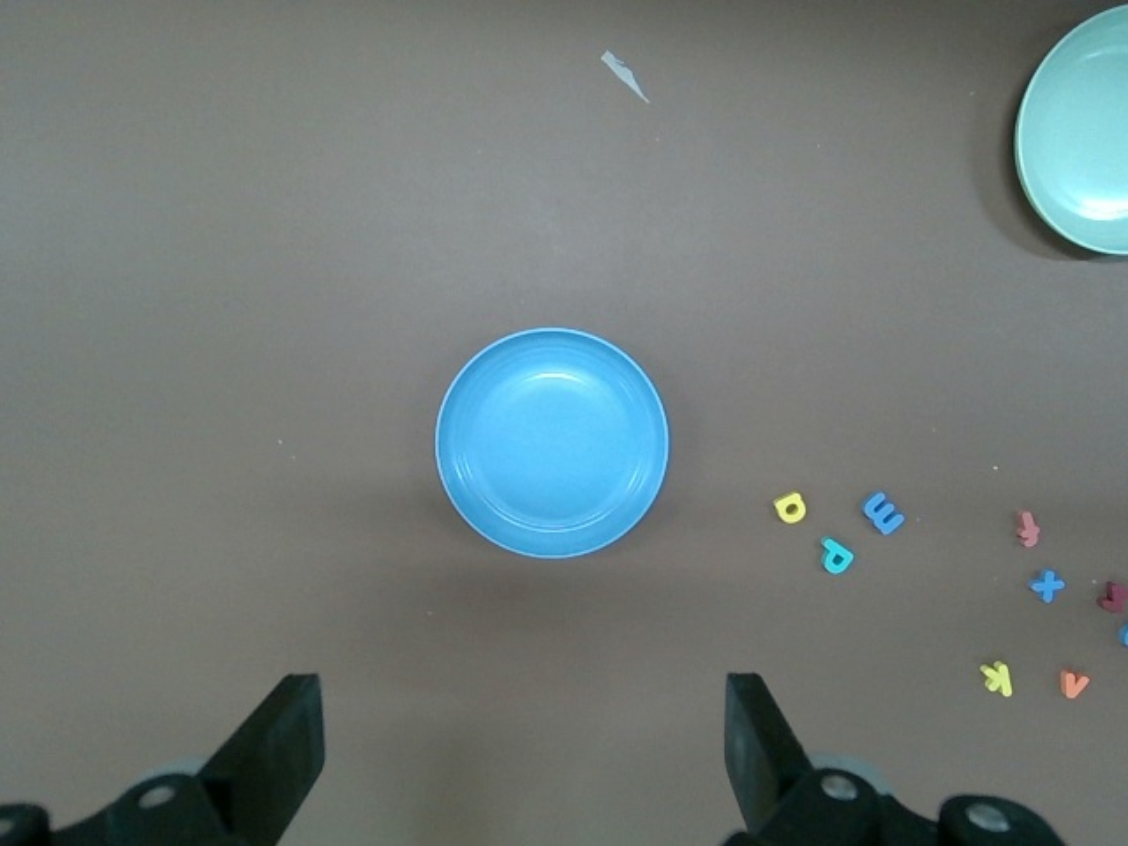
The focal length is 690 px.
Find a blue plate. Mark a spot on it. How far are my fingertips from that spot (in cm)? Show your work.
Where the fingertips would meet: pixel (526, 689), depth ≈ 16.4 cm
Blue plate: pixel (552, 443), depth ≈ 60.1 cm
Forward = object depth − fingertip depth = 60.1 − 16.4 = 43.7 cm
Right of the fingertips ≈ -0.5 cm
Down from the fingertips ≈ -5.1 cm
Total distance = √(forward² + right² + down²) = √(43.7² + (-0.5)² + (-5.1)²) = 44.0 cm
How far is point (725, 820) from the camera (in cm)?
65.6
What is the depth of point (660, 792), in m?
0.651
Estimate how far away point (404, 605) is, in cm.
62.2
